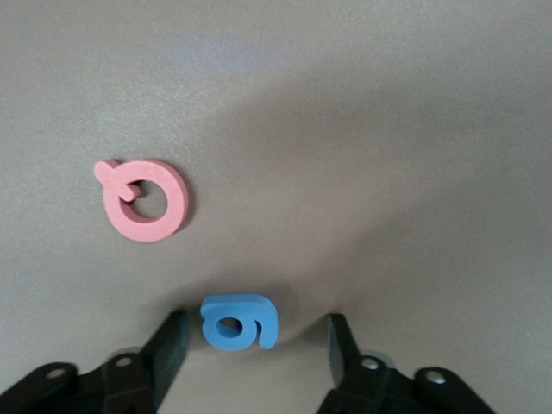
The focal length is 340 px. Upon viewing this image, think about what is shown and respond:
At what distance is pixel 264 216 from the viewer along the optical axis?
0.139m

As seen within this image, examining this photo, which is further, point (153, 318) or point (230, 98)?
point (153, 318)

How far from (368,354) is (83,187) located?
12.8cm

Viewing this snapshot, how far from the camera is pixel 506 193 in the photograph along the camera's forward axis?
0.137m

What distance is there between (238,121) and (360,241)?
0.230 feet

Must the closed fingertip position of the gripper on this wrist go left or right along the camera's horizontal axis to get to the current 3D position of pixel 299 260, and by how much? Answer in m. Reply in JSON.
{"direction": "right", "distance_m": 0.019}

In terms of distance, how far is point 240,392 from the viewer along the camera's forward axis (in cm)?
16.0

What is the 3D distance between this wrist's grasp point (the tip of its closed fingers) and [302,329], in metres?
0.026

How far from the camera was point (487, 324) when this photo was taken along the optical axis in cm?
15.1

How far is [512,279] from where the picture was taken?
14.6 cm

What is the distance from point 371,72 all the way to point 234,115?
0.054m

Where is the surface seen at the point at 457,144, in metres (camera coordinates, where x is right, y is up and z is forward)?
(0.071, 0.026, 0.132)

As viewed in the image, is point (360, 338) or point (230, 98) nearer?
point (230, 98)

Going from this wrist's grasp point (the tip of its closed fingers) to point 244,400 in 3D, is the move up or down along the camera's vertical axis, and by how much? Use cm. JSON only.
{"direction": "down", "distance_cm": 3.0}

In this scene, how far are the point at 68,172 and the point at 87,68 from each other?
0.041 meters

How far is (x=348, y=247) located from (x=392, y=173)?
0.036m

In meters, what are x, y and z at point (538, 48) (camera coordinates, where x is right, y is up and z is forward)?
(0.097, 0.060, 0.124)

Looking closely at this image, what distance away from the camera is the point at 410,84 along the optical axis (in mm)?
126

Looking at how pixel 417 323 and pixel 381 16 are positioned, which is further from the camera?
pixel 417 323

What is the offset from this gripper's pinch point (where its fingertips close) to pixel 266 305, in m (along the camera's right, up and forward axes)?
(0.005, 0.022, -0.021)

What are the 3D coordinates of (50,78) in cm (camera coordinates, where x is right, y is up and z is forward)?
(-8.7, 5.0, 12.6)

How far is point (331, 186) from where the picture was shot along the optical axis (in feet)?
0.446

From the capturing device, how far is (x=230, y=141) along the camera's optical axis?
132 millimetres

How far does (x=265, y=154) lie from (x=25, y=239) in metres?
0.108

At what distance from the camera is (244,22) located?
0.398ft
